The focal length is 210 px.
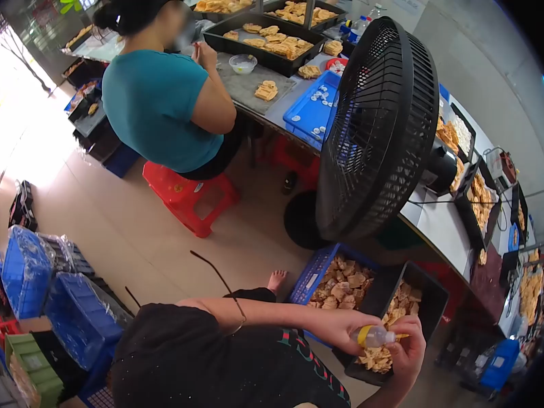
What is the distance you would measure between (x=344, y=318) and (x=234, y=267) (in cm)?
101.6

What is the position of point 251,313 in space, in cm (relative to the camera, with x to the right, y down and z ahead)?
(-3.0, 17.3, 29.8)

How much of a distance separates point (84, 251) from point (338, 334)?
221.2cm

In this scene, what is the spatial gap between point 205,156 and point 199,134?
0.423 feet

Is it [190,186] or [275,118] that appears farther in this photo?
[190,186]

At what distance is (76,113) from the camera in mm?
910

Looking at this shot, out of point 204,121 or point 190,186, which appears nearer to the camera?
point 204,121

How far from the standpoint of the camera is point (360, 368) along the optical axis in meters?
0.637

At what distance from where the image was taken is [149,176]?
84.1 centimetres

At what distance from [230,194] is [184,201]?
344mm

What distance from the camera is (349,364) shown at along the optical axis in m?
0.588

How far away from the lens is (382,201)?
0.673 ft

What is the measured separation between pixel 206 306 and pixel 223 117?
482mm

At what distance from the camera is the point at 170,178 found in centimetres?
84.1

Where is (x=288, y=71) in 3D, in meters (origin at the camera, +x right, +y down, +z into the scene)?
(0.076, -0.512, 0.691)

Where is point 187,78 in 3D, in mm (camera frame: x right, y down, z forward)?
(-173, -274, 365)

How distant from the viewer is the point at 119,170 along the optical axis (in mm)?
1178

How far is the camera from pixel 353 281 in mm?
970

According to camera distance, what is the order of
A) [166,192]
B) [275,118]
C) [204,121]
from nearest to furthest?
[204,121] → [275,118] → [166,192]

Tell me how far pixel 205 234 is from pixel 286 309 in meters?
1.006

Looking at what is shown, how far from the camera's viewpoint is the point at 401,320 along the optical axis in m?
0.234

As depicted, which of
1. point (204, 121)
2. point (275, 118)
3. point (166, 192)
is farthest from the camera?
point (166, 192)
